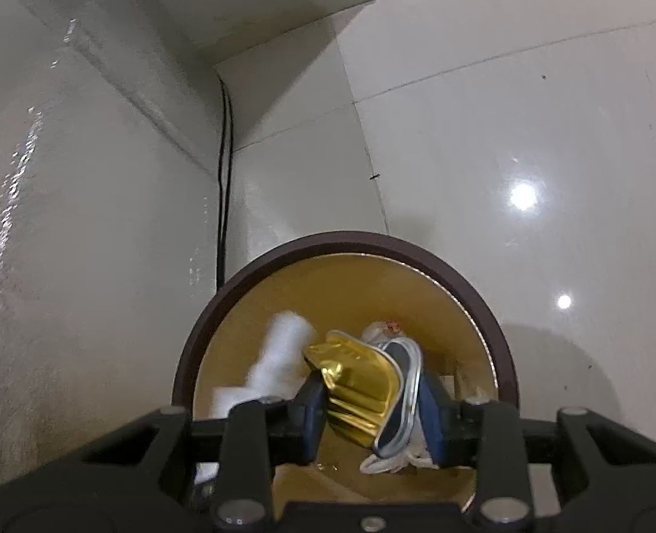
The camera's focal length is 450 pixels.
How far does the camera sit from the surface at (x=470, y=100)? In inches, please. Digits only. 25.7
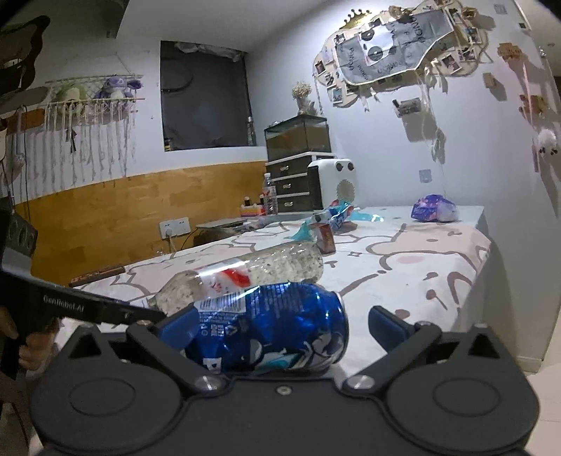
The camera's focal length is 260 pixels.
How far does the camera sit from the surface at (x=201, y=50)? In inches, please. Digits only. 54.3
